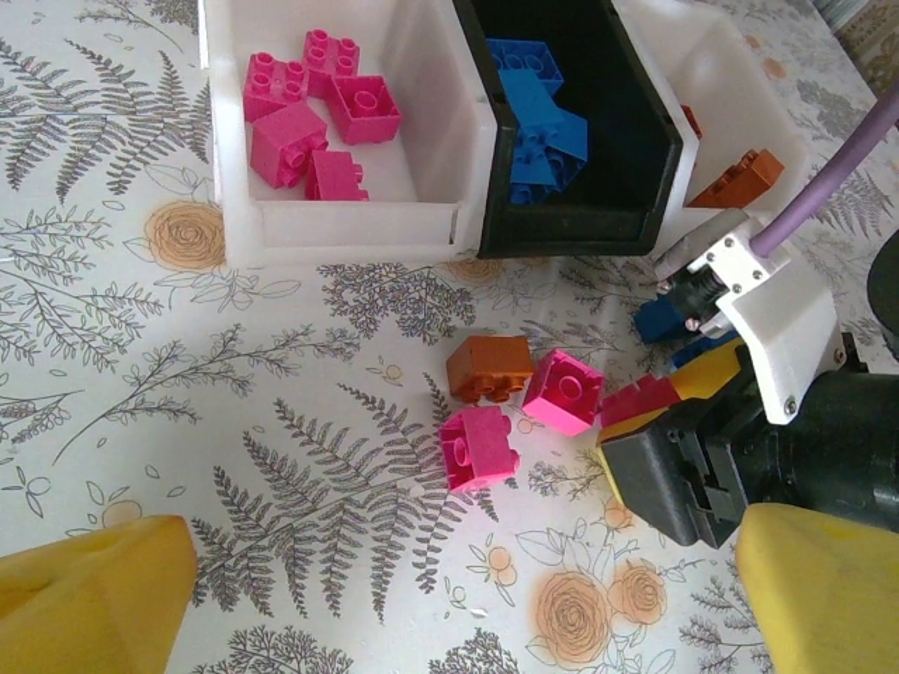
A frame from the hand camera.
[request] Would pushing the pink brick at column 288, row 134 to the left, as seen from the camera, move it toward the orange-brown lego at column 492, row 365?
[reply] no
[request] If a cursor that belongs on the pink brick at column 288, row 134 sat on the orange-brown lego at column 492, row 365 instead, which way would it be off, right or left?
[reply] right
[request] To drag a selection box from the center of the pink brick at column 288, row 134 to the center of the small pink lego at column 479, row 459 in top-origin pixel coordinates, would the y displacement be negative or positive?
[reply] positive
